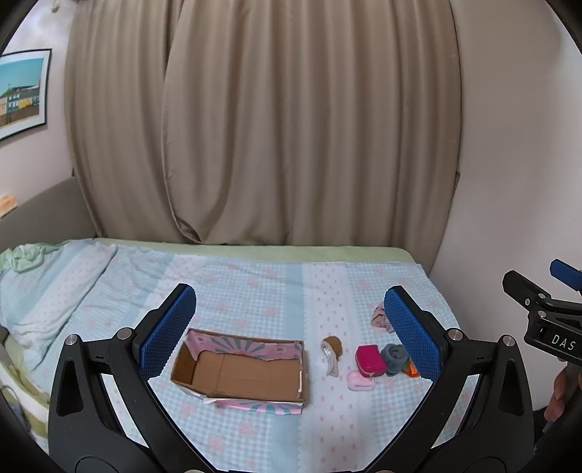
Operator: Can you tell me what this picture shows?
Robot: A robot gripper with black and blue fingers hovers over a bed with a pale blue and white cover, where an open cardboard box and several small items lie in front of long closed curtains.
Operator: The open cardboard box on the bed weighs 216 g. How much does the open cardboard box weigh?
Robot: The open cardboard box weighs 216 g.
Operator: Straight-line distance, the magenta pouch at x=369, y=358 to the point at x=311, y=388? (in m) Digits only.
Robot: 0.18
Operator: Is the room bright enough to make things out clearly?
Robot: Yes, the room is evenly and softly lit, and most things are easy to make out.
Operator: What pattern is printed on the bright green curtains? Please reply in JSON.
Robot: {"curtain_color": "greyish beige", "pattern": "none visible", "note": "The curtains are not bright green; they are plain greyish beige."}
